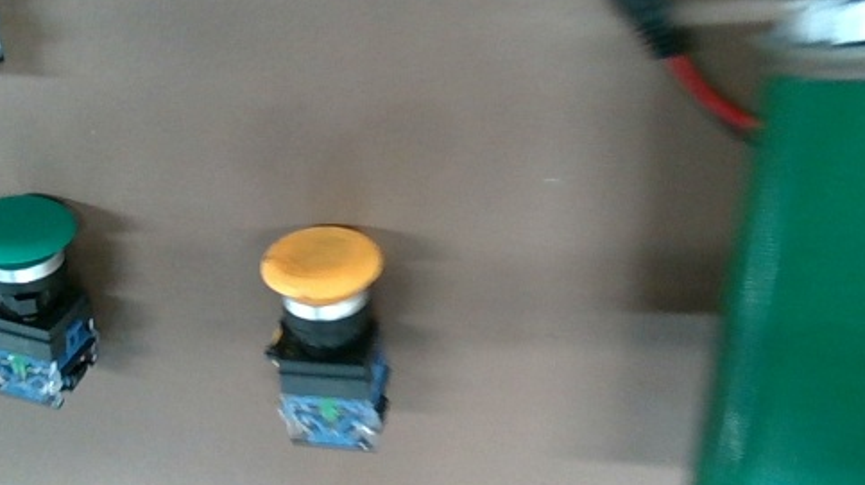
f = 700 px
Input: If the orange-yellow cap at 319,265 is towed to the left on screen, is it being pulled toward the green-capped button at 9,233? Return JSON.
Output: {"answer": "yes"}
Input: If the green-capped button at 9,233 slid steadily leftward across the picture while the orange-yellow cap at 319,265 stayed put, would their side-to-side gap shrink at first? Return JSON.
Output: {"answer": "no"}
